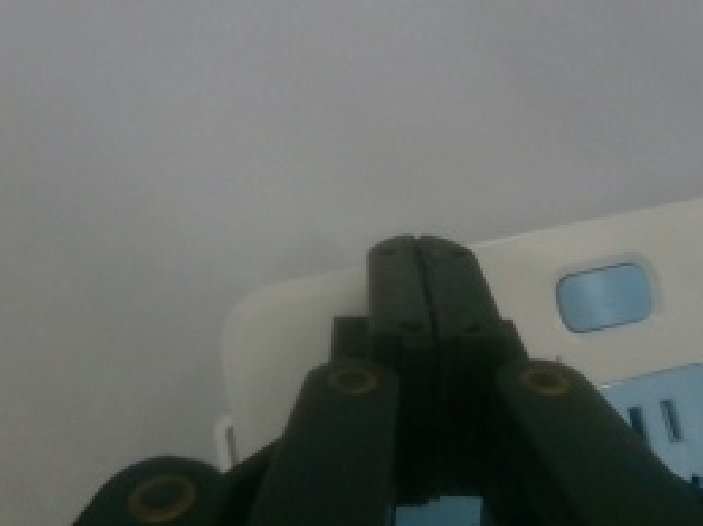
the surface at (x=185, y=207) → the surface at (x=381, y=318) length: 8 centimetres
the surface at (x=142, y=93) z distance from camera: 14 centimetres
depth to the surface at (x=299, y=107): 15 centimetres
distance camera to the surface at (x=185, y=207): 14 centimetres
